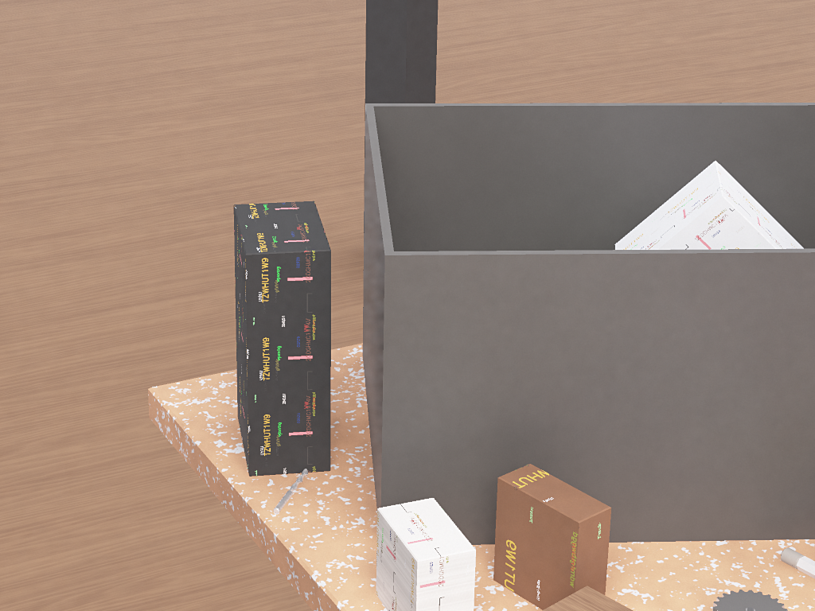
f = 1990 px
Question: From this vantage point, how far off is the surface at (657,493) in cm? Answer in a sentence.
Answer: That's 138 centimeters.

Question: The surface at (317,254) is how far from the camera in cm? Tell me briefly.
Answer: Around 140 centimeters.

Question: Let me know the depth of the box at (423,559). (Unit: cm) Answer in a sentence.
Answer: That's 124 centimeters.

